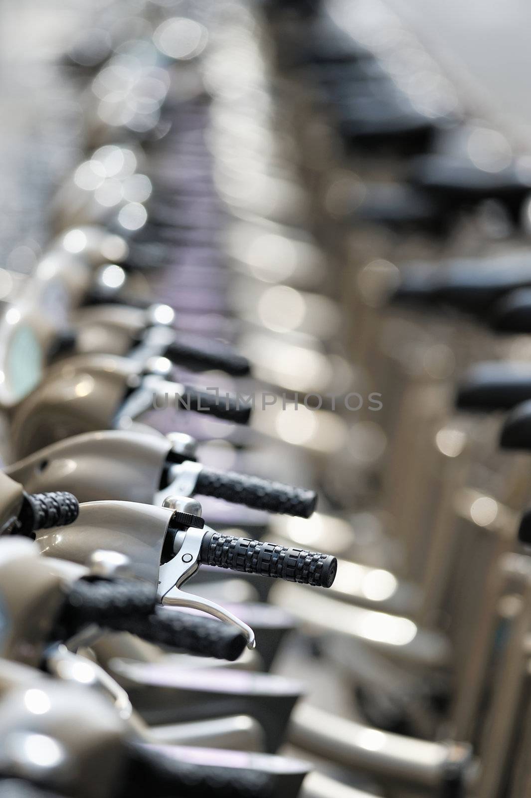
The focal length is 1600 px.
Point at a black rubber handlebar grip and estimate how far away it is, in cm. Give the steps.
Pixel: (268, 559)
Edge pixels: (201, 546), (335, 572)
Size in pixels = sqrt((335 - 201)**2 + (572 - 546)**2) = 136 px
Actual size ~ 11.4 cm
Distance = focal length * actual size / size in pixels = 1600 * 11.4 / 136 = 134.1 cm
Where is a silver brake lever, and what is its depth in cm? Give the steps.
Pixel: (184, 574)
Edge pixels: (175, 556), (251, 649)
Size in pixels = sqrt((251 - 175)**2 + (649 - 556)**2) = 120 px
Actual size ~ 10.1 cm
Distance = focal length * actual size / size in pixels = 1600 * 10.1 / 120 = 134.7 cm
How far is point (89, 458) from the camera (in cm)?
153.6
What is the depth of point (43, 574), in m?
1.17
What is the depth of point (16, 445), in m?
1.78
